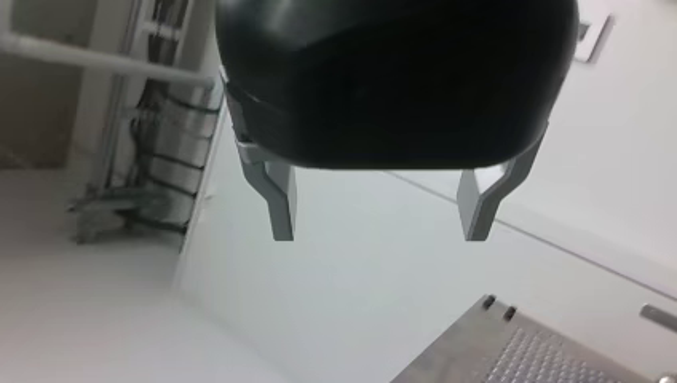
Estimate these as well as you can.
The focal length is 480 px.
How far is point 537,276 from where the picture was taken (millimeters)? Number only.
1099
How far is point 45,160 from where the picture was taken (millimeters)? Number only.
2308
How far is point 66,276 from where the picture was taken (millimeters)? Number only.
1546
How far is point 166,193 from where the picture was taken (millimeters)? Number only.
1945
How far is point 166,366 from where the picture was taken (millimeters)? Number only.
1318
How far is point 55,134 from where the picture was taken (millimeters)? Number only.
2298
